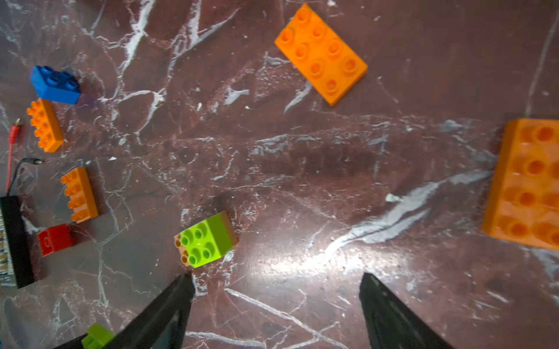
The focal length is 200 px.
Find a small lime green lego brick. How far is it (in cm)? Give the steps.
Pixel: (208, 239)
Opposite edges: (200, 222), (217, 258)
Span in pixels = √((217 − 200)² + (258 − 222)²) = 40 px
True span ≈ 3.1 cm
Distance from the camera = focal length × true span ÷ span in pixels = 200 × 3.1 ÷ 40 = 15.5 cm
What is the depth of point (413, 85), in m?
0.130
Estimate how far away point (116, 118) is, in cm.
23.3
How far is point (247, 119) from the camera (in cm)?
17.4
